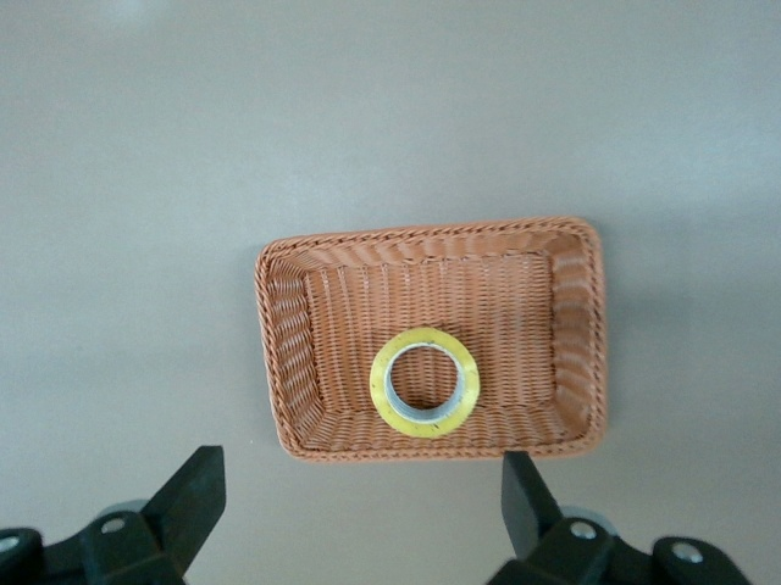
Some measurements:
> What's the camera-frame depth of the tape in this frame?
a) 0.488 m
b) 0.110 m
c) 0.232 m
a) 0.488 m
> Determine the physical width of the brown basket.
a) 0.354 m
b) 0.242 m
b) 0.242 m
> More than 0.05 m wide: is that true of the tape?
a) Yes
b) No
a) Yes
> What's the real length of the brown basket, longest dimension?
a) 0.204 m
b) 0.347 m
b) 0.347 m
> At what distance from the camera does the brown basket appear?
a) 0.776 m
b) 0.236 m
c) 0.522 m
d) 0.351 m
c) 0.522 m
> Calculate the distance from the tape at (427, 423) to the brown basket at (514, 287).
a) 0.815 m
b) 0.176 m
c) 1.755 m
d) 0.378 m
b) 0.176 m
